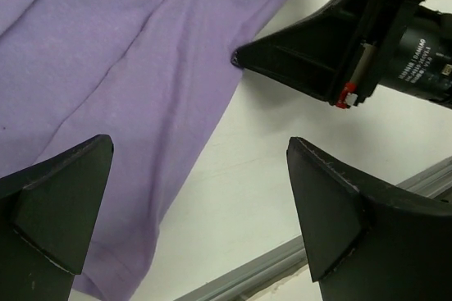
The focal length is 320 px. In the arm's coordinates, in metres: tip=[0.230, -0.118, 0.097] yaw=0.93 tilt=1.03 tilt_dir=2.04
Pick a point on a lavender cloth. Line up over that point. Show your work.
Lavender cloth: at (102, 18)
Going straight down, the gripper lands at: (127, 130)
Gap right in the picture ~ -0.018 m
Gap up in the picture ~ 0.074 m
Picture right, in the arm's axes = (cos(yaw), sin(yaw)) = (cos(0.93), sin(0.93)) = (0.598, 0.802)
Picture up, in the arm's axes = (-sin(yaw), cos(yaw)) = (-0.802, 0.598)
Move = gap right * picture right + gap up * picture up = -0.018 * (0.598, 0.802) + 0.074 * (-0.802, 0.598) = (-0.070, 0.030) m
New position = tip + move = (0.230, -0.118) + (-0.070, 0.030) = (0.160, -0.088) m
Length of the move = sqrt((-0.070)**2 + 0.030**2) = 0.076 m
Lined up to begin with (within 0.02 m)? 0.076 >= 0.02, so no
